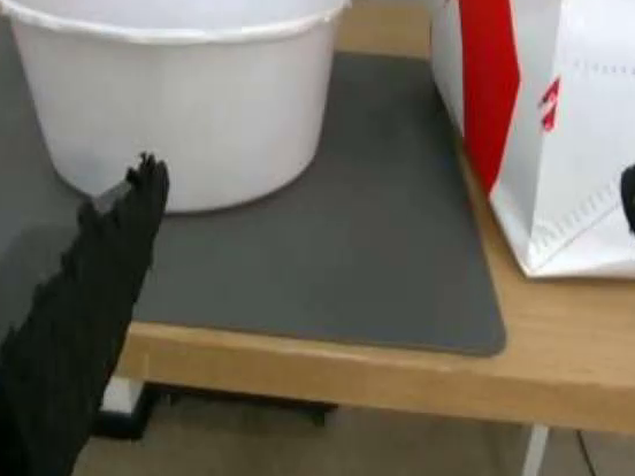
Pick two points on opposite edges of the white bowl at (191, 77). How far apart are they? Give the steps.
Actual size ≈ 18.1 cm
Opposite edges: (27, 77), (328, 77)
Apparent size = 328 − 27 = 301 px
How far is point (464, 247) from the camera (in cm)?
35.2
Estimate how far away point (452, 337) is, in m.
0.290
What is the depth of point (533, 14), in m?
0.293
